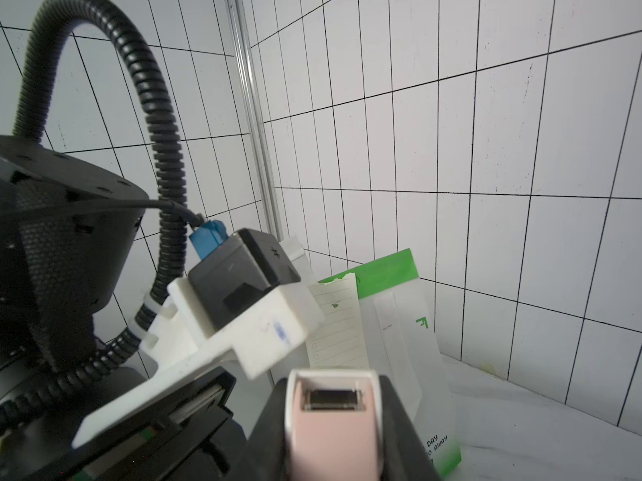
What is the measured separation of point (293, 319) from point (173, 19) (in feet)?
2.399

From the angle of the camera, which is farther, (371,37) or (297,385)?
(371,37)

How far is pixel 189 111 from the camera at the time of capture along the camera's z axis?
2.031ft

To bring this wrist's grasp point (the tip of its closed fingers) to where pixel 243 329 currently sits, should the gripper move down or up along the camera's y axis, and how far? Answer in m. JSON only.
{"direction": "up", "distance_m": 0.022}

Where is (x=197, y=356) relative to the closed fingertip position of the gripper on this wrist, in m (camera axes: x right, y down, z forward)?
(-0.048, -0.013, 0.001)

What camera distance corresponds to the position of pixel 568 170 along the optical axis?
326 millimetres

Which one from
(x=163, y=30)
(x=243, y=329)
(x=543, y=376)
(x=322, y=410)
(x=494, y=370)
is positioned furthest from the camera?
(x=163, y=30)

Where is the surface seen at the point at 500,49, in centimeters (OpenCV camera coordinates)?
(23.4, -23.1, 34.0)

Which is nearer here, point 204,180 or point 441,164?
point 441,164

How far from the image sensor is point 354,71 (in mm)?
494

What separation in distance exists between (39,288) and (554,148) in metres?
0.484

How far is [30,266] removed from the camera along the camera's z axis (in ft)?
0.386

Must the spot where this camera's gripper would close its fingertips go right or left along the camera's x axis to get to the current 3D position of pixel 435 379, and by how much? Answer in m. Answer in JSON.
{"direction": "right", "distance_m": 0.136}

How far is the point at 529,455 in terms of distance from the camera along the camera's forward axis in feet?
1.128

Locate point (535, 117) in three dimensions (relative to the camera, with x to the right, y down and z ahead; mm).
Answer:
(277, -147, 334)

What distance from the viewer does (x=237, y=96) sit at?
692 mm

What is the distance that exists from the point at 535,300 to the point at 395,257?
25.7 centimetres

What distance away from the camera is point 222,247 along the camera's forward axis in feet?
0.332

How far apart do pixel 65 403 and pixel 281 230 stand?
690 millimetres

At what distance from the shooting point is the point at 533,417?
0.385 m

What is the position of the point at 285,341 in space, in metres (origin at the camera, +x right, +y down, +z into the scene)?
(-0.012, 0.031, 0.090)

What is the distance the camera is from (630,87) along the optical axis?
0.273 m

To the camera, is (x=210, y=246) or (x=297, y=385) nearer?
(x=297, y=385)

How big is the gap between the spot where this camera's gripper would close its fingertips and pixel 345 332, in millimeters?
202

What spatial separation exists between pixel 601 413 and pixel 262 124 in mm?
841

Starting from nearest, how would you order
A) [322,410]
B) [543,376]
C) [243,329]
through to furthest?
[322,410], [243,329], [543,376]

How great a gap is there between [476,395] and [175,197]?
1.686ft
